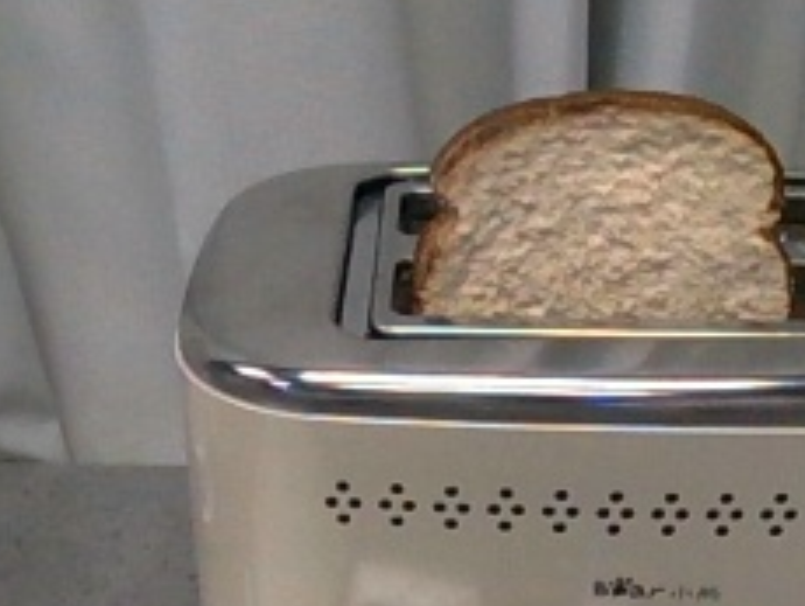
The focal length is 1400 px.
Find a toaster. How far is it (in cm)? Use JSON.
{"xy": [579, 604], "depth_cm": 35.7}
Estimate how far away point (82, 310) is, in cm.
63.3
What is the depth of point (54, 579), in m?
0.56
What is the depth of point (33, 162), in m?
0.60
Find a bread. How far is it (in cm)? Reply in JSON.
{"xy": [589, 208], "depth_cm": 36.0}
